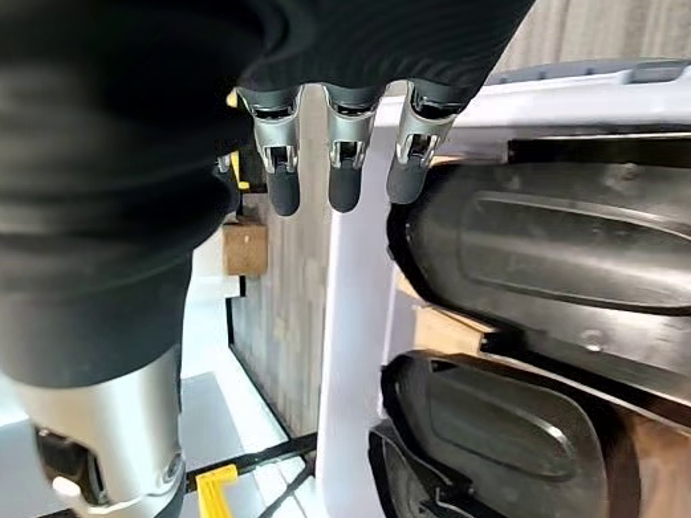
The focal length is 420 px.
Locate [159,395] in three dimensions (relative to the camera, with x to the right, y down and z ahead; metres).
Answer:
(-0.035, 0.025, 0.076)

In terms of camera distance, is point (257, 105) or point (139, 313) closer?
point (139, 313)

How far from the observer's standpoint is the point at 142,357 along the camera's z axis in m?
0.068

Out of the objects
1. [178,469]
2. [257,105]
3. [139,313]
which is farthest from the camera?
[257,105]

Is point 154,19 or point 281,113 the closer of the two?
point 154,19

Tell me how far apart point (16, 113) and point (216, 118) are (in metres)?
0.023

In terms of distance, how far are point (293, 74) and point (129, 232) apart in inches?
1.74

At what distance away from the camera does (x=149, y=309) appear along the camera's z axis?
64 mm

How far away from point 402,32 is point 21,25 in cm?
5.6

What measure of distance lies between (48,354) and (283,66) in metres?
0.060

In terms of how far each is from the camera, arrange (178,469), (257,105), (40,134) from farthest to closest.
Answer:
(257,105) → (178,469) → (40,134)

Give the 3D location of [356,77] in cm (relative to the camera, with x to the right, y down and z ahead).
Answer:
(0.2, -3.6, 8.4)

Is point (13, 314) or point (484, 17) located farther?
point (484, 17)

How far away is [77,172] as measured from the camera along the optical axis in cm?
4.6

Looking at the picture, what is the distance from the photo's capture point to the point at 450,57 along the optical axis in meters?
0.082

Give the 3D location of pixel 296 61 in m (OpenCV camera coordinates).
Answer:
(-0.009, -0.035, 0.074)

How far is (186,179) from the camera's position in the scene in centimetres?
5.9

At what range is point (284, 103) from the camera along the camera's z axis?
13.7 centimetres

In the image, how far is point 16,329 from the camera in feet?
0.181

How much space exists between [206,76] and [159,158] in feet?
0.039

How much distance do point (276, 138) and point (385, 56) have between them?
0.267ft

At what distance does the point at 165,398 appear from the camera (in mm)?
78

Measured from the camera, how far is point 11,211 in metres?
0.047
